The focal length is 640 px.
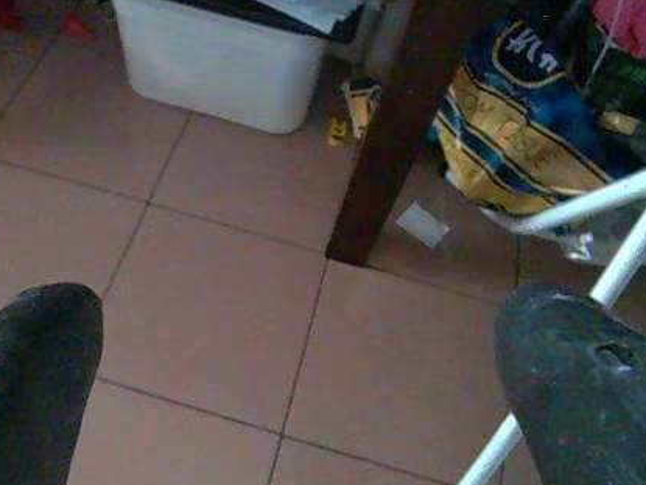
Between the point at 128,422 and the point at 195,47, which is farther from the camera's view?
the point at 195,47

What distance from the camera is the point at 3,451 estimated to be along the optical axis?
0.197ft

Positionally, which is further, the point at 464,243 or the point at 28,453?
the point at 464,243

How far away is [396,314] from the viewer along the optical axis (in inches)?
34.99

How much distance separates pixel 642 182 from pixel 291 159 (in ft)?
1.796

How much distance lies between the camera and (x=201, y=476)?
2.383ft

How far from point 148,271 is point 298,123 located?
348 millimetres

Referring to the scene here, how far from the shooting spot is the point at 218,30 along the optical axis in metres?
0.864

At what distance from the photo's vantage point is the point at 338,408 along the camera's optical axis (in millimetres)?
804

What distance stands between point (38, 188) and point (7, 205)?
0.168 feet

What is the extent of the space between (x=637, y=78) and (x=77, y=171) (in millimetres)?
807

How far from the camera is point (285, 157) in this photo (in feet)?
3.297

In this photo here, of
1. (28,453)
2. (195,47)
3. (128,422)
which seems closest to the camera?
(28,453)

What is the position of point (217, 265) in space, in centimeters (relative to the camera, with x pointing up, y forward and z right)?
(-3.3, 87.9, -14.9)

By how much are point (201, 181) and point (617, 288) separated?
58.7 cm

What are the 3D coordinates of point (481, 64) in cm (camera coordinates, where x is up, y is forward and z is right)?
(24.0, 89.3, 21.4)

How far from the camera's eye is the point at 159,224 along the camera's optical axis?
2.943ft

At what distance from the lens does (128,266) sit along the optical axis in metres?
0.853

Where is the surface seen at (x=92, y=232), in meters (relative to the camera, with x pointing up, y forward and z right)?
(0.014, 0.876, -0.328)

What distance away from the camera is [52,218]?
0.878 m

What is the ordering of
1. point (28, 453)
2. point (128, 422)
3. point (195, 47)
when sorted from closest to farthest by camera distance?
point (28, 453)
point (128, 422)
point (195, 47)

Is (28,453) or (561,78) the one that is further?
(561,78)

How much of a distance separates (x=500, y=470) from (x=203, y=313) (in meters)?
0.431
